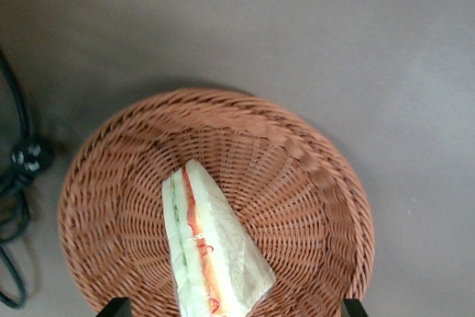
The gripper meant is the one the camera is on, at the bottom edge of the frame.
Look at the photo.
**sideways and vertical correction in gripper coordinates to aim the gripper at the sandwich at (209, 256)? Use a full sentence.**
To line the gripper up with the sandwich at (209, 256) in its own frame, it should move 3 cm left and 2 cm down.

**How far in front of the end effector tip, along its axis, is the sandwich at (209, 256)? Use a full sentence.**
The forward offset of the sandwich at (209, 256) from the gripper's fingertips along the approach axis is 12 cm.

